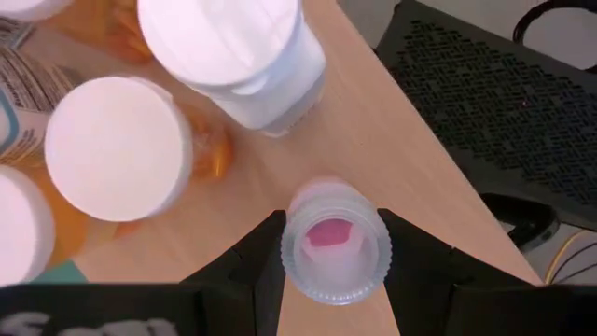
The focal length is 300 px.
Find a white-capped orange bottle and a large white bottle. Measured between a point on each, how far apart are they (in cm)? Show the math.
White-capped orange bottle: pixel (118, 148), depth ≈ 9.2 cm
Large white bottle: pixel (233, 51), depth ≈ 7.2 cm
Gap across the image ≈ 4.5 cm
Depth gap = 9.2 - 7.2 = 2.0 cm
Distance = √(gap across the image² + depth gap²) = √(4.5² + 2.0²) = 4.9 cm
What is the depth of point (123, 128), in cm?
9.1
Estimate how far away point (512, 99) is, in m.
0.618
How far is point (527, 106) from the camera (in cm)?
61.7
